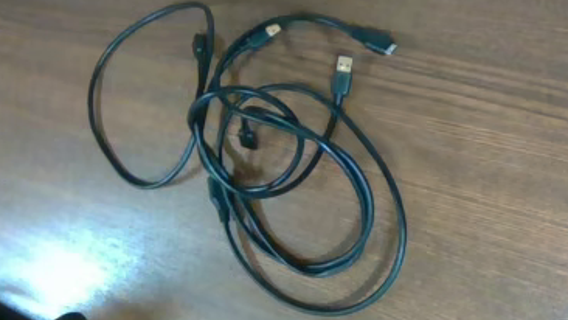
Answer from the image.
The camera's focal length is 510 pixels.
From where this photo was taken, how far away is pixel (491, 69)? Measure in centimetres. Digits only.
Answer: 37.6
So how far away from us is pixel (236, 278) in this picture? Measure in centimetres. Digits only.
Answer: 45.1
Quick one: depth of pixel (224, 255)? Measure in centimetres. Digits only.
Answer: 46.0
How far from pixel (67, 267) is pixel (491, 69)? Measure in centimetres. Digits only.
Answer: 45.7
